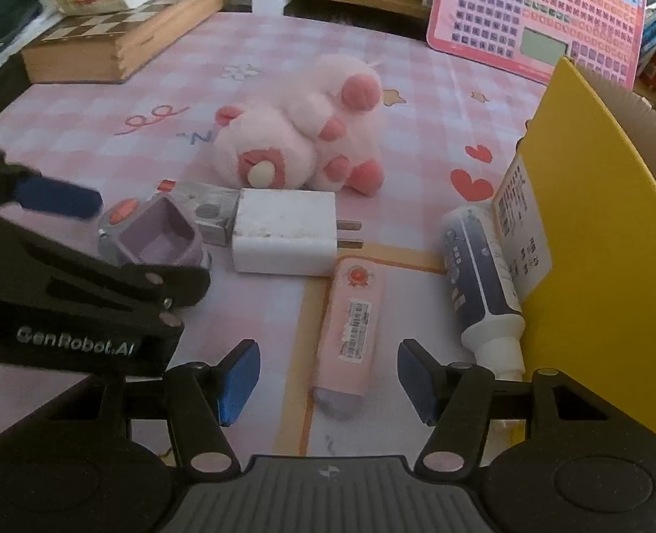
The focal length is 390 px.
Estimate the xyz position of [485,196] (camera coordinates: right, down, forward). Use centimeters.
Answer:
(11.3, -5.0, 26.5)

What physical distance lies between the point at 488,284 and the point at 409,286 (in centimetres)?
4.7

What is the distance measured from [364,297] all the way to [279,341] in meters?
0.045

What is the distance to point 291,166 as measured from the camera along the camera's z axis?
0.210m

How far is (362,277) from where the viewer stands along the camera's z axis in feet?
0.612

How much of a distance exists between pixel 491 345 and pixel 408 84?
285mm

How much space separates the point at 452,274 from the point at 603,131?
0.104 metres

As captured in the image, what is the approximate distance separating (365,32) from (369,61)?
9.4 cm

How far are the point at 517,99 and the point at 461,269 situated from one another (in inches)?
11.80

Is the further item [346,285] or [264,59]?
[264,59]

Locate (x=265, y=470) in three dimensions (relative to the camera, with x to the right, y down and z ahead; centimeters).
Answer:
(-0.9, 3.1, 5.4)

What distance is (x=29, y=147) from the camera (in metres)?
0.252

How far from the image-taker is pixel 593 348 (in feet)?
0.397

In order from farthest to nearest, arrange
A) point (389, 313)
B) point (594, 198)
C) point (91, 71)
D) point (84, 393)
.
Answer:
point (91, 71) > point (389, 313) > point (594, 198) > point (84, 393)

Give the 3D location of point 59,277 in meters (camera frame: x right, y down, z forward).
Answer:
(-0.071, 0.003, 0.088)

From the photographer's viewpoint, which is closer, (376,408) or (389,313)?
(376,408)

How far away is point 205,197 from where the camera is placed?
212mm

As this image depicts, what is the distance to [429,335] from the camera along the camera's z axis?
0.635ft

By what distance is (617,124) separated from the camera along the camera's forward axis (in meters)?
0.122

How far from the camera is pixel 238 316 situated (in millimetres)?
189

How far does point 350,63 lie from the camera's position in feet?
0.654

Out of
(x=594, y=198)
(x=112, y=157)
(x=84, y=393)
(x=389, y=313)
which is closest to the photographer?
(x=84, y=393)
